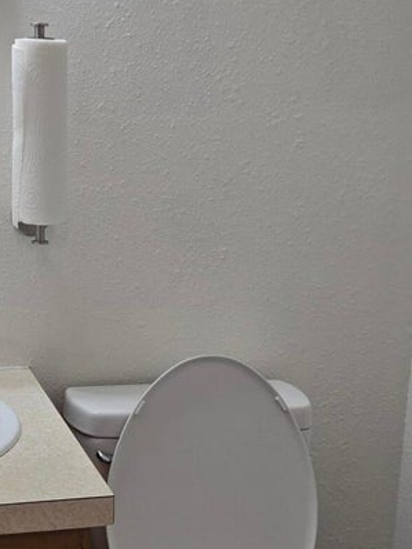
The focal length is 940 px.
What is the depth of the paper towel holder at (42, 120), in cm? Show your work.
Endpoints: (39, 22), (38, 245)
Actual span ≈ 35.8 cm
Span in the image = √((39 − 38)² + (245 − 22)²) = 223 px
Depth = focal length × actual span / span in the image = 940 × 35.8 / 223 = 150.9 cm
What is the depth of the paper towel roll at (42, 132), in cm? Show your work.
Endpoints: (39, 37), (39, 228)
Actual span ≈ 30.1 cm
Span in the image = 228 − 37 = 191 px
Depth = focal length × actual span / span in the image = 940 × 30.1 / 191 = 148.1 cm
